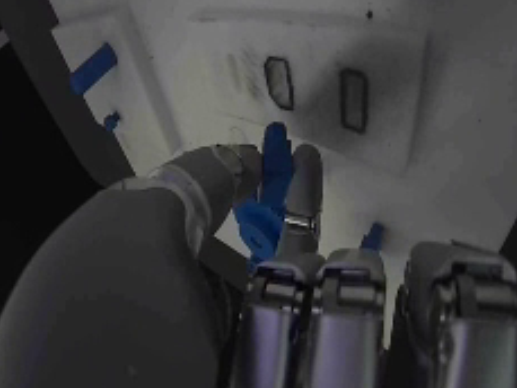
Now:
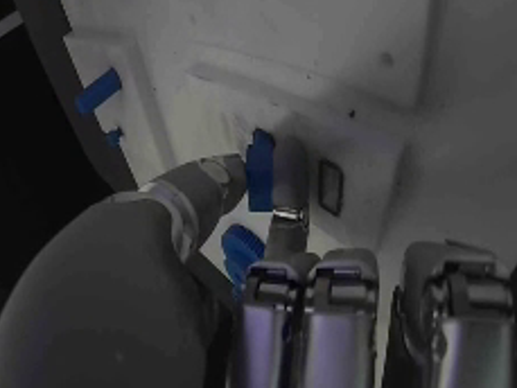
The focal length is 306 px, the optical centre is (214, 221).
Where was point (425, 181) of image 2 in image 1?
[451, 72]
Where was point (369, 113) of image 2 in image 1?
[386, 11]
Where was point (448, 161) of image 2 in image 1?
[472, 42]
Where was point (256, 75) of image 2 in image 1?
[263, 3]
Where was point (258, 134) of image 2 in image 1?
[271, 64]
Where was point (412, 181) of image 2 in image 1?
[437, 75]
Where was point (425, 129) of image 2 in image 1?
[446, 14]
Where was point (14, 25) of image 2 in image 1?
out of view
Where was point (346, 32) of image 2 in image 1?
out of view
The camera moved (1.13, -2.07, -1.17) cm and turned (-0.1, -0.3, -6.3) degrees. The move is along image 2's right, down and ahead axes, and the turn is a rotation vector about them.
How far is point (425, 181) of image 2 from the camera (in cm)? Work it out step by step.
Same point in image 1: (451, 72)
Lens distortion: too large to triangulate
Depth ≈ 9.3 cm
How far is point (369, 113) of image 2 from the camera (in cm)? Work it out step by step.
Same point in image 1: (386, 11)
Lens distortion: too large to triangulate
Depth ≈ 9.7 cm
